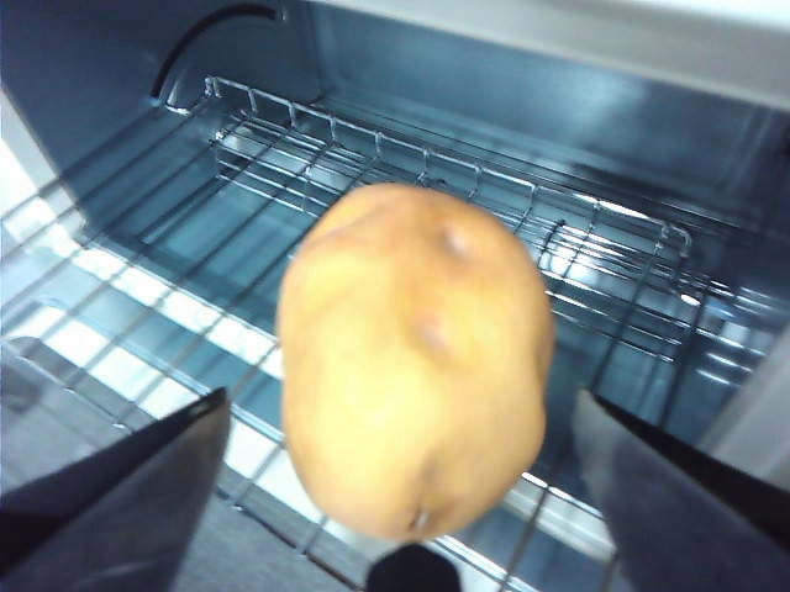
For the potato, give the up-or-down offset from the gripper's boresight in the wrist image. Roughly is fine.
Up 0.02 m
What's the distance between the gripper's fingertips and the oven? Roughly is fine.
Approx. 0.23 m
